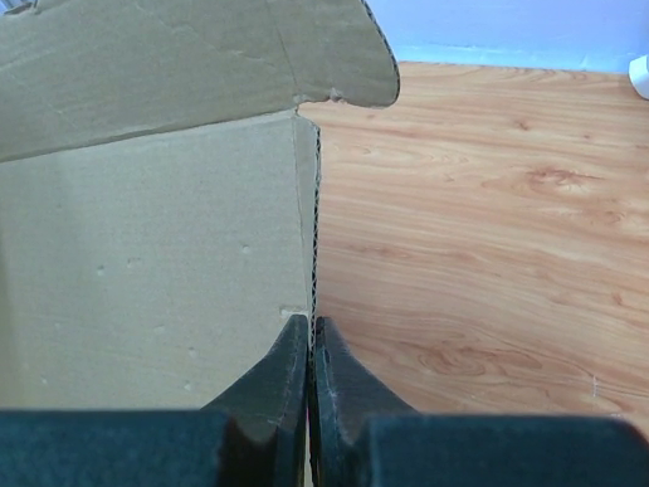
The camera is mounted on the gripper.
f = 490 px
For the box @ (131, 240) and the spot at (547, 449), whose distance to the camera is larger?

the box @ (131, 240)

For the spot at (404, 140) and the spot at (299, 213), whose distance to the camera is larger?

the spot at (404, 140)

For the spot at (303, 368) and the spot at (221, 140), whose distance to the camera is larger?

the spot at (221, 140)

For the spot at (237, 34) and the spot at (84, 276), whose distance to the camera is larger?

the spot at (84, 276)

How far is it from the box @ (131, 240) over to the spot at (303, 368)? Report lengths in millimetres.

about 134 millimetres

